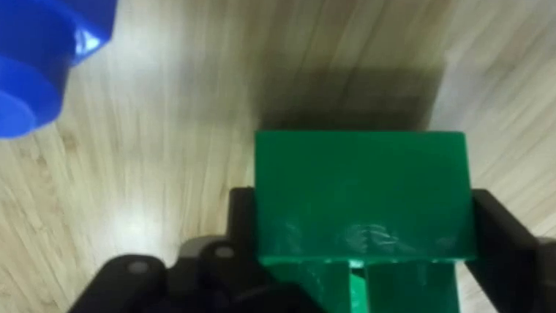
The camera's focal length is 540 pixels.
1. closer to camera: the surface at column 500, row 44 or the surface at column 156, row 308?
The surface at column 156, row 308.
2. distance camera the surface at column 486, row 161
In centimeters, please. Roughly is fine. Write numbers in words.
Twenty centimetres.
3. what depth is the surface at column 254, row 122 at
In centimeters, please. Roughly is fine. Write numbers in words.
Seventeen centimetres.
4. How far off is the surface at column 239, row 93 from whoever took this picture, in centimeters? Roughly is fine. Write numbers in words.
Sixteen centimetres.
